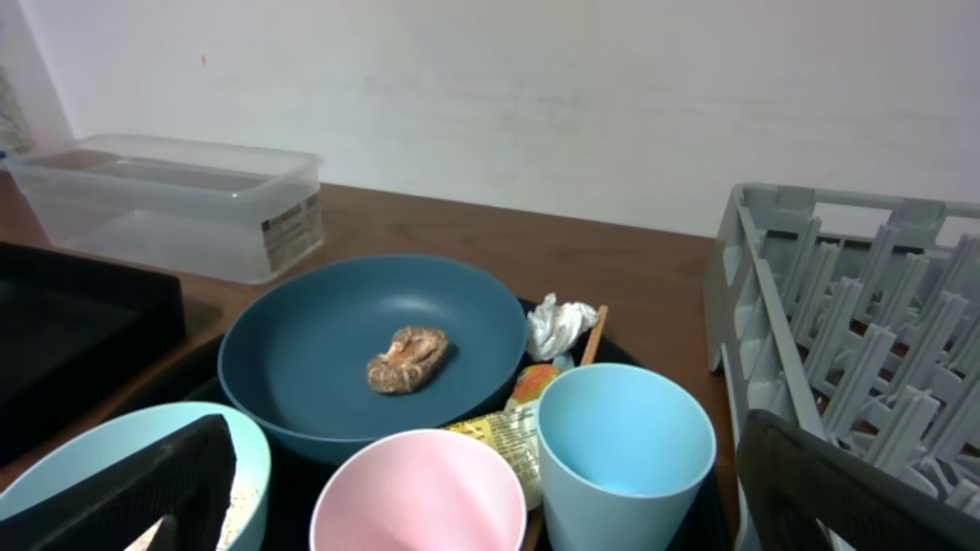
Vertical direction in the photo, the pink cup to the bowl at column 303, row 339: up.
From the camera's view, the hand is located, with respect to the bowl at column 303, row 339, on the right.
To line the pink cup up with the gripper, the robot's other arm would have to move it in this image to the right.
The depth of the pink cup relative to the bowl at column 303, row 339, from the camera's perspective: closer.
